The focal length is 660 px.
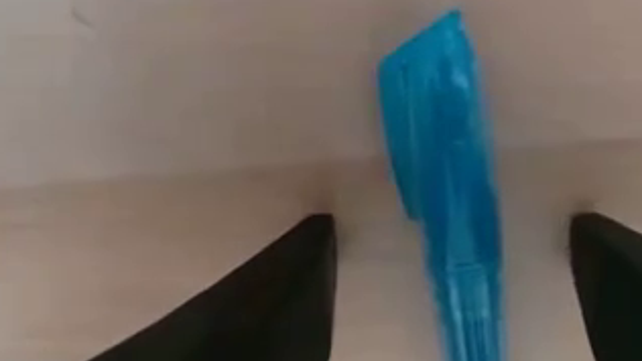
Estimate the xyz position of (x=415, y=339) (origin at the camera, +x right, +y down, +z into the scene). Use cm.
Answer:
(1.8, 2.9, 12.2)

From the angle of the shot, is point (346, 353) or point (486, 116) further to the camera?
point (346, 353)

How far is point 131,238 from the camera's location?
12.0 cm

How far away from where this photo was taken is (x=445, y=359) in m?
0.123

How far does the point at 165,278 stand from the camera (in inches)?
4.85

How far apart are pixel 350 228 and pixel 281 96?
0.085ft

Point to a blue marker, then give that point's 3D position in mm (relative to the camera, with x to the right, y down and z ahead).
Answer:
[454, 250], at (21, 11, 101)

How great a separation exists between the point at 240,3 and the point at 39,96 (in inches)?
1.43

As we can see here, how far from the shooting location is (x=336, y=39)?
0.098 metres

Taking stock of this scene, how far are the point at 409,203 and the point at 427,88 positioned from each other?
0.019 m

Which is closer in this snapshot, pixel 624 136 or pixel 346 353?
pixel 624 136

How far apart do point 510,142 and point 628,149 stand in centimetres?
1.9

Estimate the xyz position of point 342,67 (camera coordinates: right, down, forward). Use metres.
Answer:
(0.003, -0.017, 0.100)

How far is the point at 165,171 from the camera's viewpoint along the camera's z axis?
11.2 cm

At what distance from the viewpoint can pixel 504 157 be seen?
103 mm

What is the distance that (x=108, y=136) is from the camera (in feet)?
0.363

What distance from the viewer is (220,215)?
0.115 metres

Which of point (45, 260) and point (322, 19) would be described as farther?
point (45, 260)
